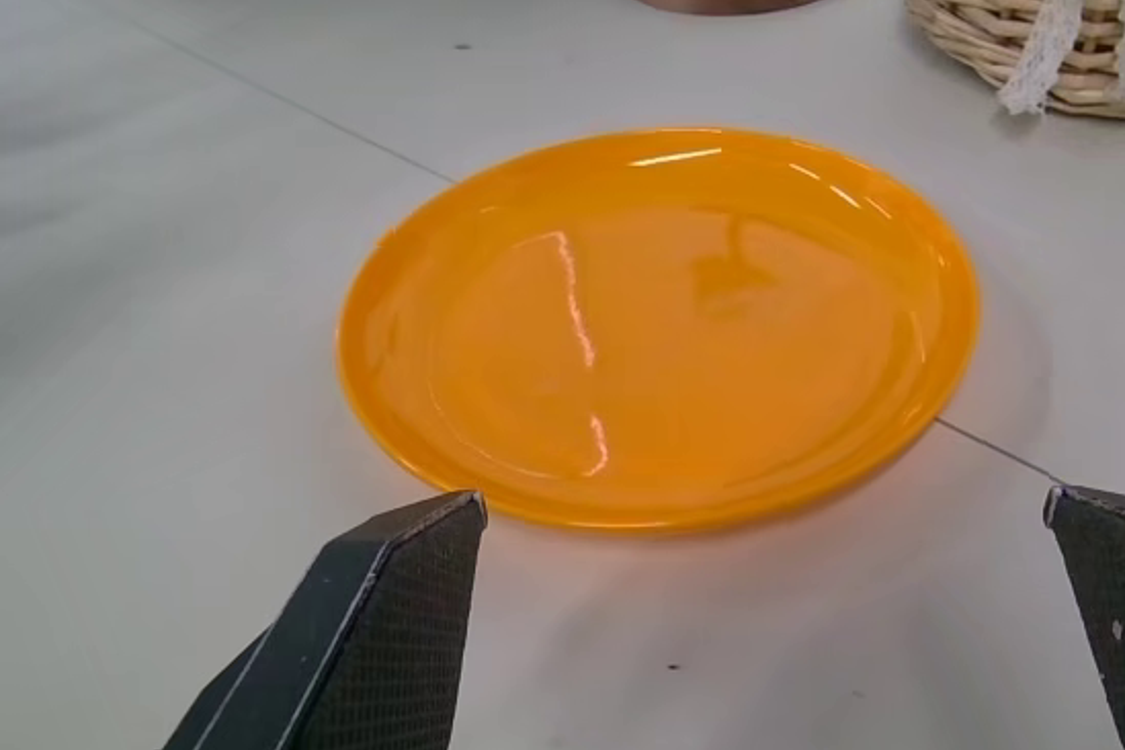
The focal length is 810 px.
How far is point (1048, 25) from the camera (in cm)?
31.1
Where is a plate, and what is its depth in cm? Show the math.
Location: (644, 330)
Edge pixels: (341, 329), (976, 329)
Span in pixels = 976 − 341 = 635 px
Real span ≈ 19.7 cm
Distance from the camera = focal length × real span / span in pixels = 810 × 19.7 / 635 = 25.1 cm
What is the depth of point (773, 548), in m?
0.207
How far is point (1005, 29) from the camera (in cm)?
33.2
